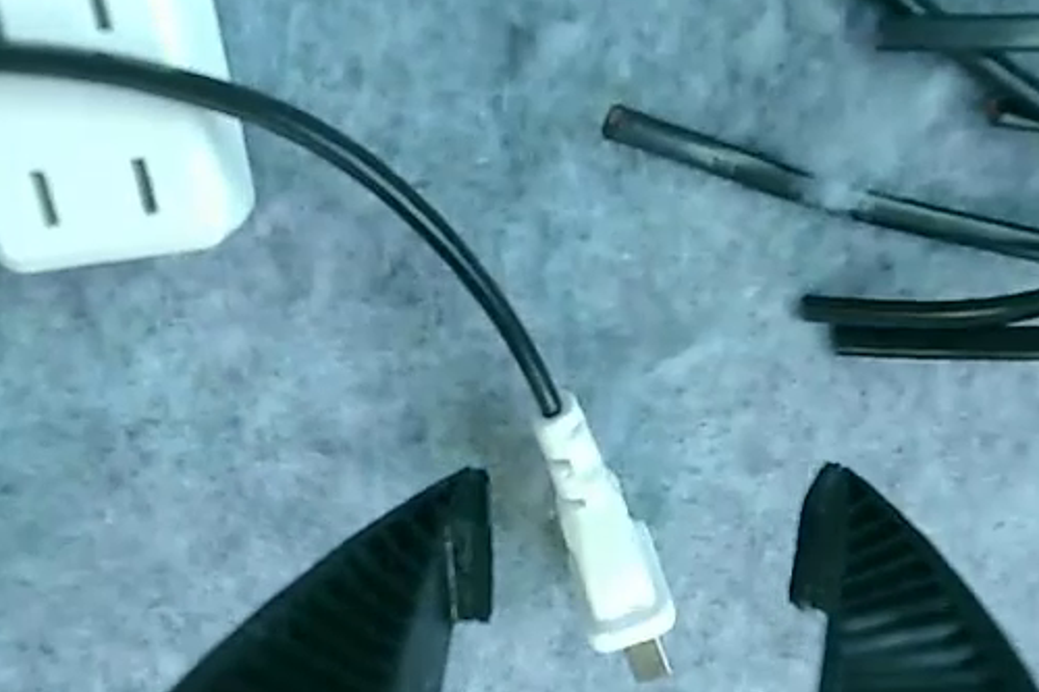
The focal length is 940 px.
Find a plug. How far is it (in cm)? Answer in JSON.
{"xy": [599, 555], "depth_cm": 14.1}
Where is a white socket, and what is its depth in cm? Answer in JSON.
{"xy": [75, 34], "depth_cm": 10.9}
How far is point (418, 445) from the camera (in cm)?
15.5
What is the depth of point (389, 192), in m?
0.124
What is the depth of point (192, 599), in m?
0.158
